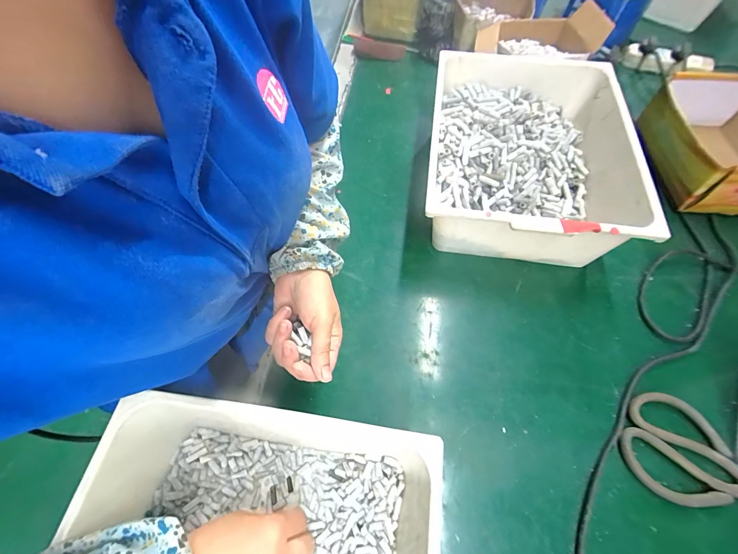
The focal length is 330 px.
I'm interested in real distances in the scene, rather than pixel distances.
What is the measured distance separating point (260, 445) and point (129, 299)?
0.868 ft

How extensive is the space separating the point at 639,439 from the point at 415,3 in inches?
35.82

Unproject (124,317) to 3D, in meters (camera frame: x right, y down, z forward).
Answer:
(-0.126, 0.021, 0.169)

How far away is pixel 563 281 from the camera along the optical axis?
0.483 metres

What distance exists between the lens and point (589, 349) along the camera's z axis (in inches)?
16.92

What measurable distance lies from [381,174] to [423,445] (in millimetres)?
454

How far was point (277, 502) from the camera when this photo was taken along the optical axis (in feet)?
1.139

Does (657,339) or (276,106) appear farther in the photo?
(657,339)

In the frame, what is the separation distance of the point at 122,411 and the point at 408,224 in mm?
428

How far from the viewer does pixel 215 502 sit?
0.336 metres

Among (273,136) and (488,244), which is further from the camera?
(488,244)

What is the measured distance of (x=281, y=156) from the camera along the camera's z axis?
22.5 cm

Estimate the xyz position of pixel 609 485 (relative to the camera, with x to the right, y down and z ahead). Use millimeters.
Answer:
(259, 224, 353)

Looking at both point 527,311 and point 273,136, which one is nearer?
point 273,136

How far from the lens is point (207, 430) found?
0.350 m

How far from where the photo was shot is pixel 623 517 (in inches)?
13.37

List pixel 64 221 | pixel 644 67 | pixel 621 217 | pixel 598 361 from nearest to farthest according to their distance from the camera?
pixel 64 221 → pixel 598 361 → pixel 621 217 → pixel 644 67

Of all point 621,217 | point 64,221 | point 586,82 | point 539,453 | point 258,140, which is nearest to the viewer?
point 64,221

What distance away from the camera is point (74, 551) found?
0.766 ft

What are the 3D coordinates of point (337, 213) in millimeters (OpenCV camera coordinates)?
(-33, -67, 345)

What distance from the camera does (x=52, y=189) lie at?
0.355 feet

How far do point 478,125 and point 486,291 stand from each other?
26.4cm
